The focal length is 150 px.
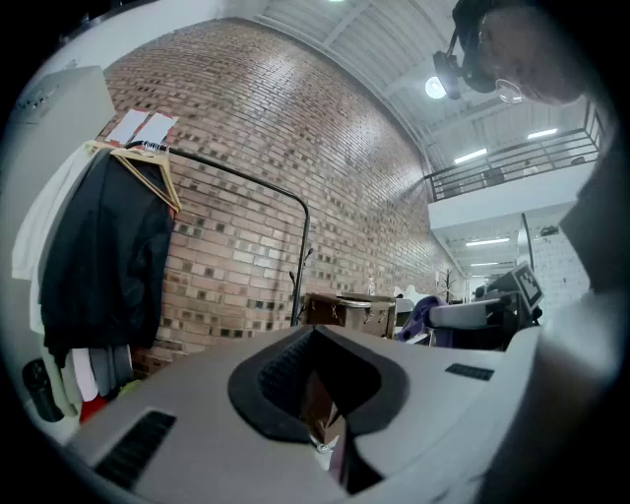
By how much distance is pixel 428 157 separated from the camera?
3.792 m

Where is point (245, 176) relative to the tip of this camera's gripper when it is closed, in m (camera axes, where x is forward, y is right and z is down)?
(0.519, -0.344, -0.412)

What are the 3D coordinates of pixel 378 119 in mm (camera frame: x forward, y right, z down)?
(2145, 1185, -2504)

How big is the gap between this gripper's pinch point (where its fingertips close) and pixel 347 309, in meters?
0.635

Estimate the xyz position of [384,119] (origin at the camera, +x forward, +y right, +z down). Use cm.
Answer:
(233.9, 143.1, -276.4)

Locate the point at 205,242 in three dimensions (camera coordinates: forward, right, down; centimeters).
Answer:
(68.0, -58.4, -4.7)

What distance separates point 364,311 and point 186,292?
0.902m

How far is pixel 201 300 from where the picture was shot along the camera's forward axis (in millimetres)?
640

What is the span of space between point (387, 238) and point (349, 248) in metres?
0.692

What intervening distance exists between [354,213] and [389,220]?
2.220 ft

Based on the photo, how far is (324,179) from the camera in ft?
3.890

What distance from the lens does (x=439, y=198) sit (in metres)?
3.176

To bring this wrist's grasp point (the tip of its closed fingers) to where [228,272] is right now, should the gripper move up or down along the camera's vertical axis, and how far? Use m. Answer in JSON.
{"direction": "down", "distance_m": 0.060}

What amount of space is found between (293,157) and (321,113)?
84.3cm

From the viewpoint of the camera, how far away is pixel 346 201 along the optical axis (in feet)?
4.293

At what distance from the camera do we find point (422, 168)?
11.258ft

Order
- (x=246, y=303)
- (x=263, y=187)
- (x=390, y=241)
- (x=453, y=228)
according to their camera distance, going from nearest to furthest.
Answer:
(x=246, y=303)
(x=263, y=187)
(x=390, y=241)
(x=453, y=228)

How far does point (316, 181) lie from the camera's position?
3.717 feet

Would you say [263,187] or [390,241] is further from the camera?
[390,241]

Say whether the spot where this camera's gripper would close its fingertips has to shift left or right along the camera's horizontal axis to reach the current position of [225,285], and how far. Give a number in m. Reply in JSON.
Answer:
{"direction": "left", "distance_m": 0.493}

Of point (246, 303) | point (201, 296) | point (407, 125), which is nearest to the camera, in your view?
point (201, 296)

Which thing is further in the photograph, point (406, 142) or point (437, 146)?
point (437, 146)

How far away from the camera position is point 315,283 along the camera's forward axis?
1.046 m

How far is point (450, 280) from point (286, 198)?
172.93 inches

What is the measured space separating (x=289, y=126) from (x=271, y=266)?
3.816ft

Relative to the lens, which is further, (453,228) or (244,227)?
(453,228)

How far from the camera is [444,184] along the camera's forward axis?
119.73 inches
